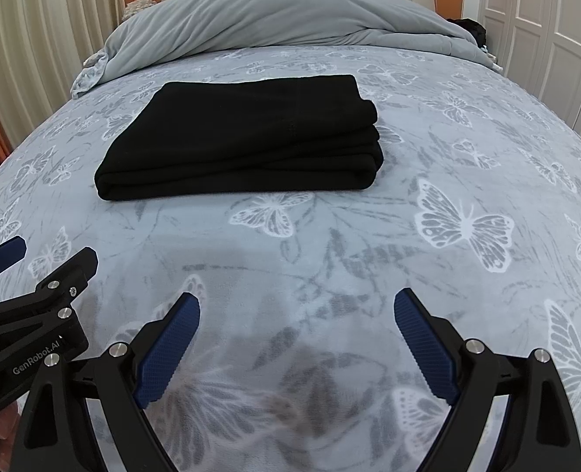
point (284, 15) or point (189, 192) nearer camera: point (189, 192)
point (502, 120) or point (287, 262) nearer camera: point (287, 262)
point (509, 208) or point (226, 87) nearer camera: point (509, 208)
measured depth of point (283, 81) (meters): 0.310
point (283, 81) / point (509, 208) distance (meters): 0.317
